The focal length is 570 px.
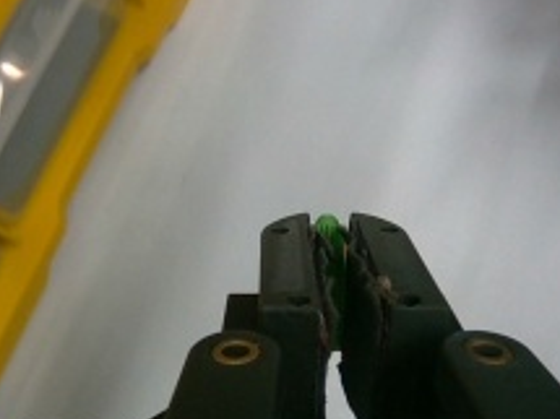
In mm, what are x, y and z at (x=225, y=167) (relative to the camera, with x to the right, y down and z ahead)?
(-26, -20, 275)

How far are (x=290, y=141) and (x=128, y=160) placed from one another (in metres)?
0.078

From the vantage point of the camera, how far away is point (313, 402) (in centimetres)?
7.8

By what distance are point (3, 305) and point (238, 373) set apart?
0.625 feet

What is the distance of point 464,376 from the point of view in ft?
0.221

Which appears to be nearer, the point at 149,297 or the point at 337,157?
the point at 149,297

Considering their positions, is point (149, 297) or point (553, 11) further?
point (553, 11)

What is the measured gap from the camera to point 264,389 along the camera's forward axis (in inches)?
2.56

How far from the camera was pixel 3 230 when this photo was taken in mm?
218

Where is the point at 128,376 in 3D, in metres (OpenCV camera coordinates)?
(-0.067, 0.074, 0.245)

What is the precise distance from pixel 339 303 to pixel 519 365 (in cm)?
3.5

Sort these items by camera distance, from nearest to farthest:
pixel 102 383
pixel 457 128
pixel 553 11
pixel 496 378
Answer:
pixel 496 378
pixel 102 383
pixel 457 128
pixel 553 11

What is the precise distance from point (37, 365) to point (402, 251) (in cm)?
20.3

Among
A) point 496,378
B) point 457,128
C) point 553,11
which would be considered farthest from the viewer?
point 553,11

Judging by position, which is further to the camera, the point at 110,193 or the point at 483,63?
the point at 483,63

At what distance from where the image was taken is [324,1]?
30.4 centimetres

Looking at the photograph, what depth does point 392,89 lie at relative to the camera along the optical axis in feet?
0.966

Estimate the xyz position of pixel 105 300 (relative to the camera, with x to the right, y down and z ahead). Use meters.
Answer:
(-0.079, 0.041, 0.252)

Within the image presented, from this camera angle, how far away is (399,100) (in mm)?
293

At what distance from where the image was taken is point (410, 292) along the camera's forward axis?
8.3 cm

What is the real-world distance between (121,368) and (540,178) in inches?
8.84

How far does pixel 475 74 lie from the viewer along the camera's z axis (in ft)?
0.989

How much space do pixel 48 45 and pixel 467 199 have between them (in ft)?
0.659
